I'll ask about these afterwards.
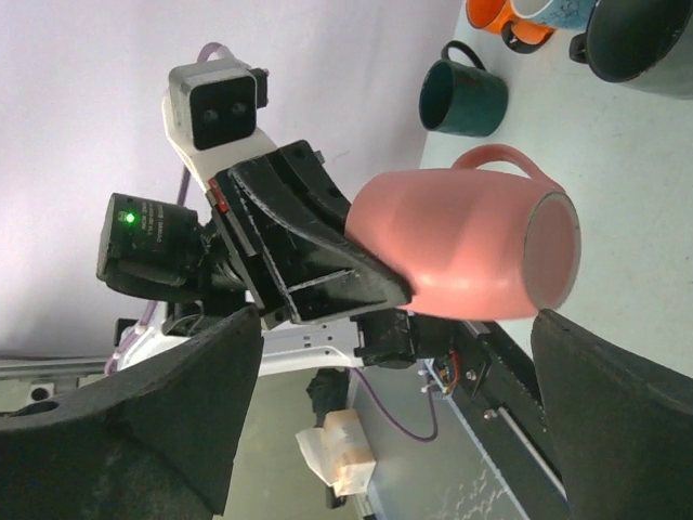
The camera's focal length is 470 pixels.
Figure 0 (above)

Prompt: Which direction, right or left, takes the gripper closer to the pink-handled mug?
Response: right

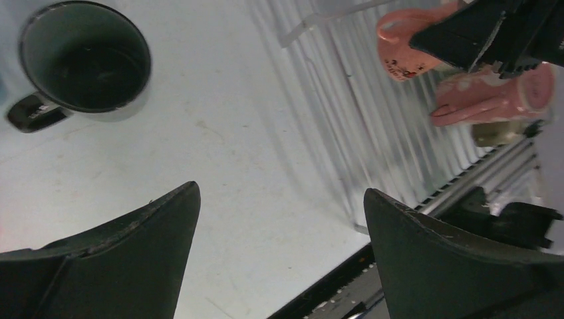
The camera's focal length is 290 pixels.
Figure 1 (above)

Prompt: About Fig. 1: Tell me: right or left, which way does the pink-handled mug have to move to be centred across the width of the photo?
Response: left

